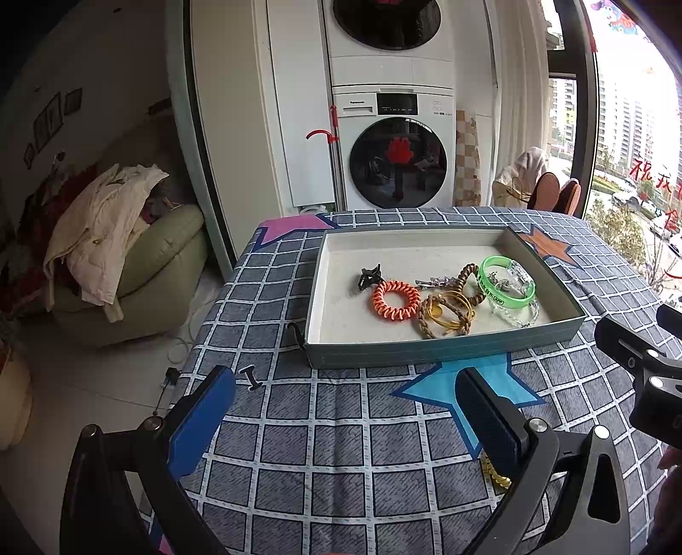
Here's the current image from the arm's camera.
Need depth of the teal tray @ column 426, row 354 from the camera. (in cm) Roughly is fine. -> The camera is 21 centimetres from the teal tray @ column 426, row 354.
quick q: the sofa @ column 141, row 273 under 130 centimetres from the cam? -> yes
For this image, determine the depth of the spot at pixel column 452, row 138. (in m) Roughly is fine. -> Somewhere near 1.08 metres.
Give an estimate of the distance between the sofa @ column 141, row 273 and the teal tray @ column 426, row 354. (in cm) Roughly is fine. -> About 94 centimetres, straight-line.
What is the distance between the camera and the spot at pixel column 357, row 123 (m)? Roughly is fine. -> Looks like 1.04 metres.
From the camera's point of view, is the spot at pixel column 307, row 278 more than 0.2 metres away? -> yes
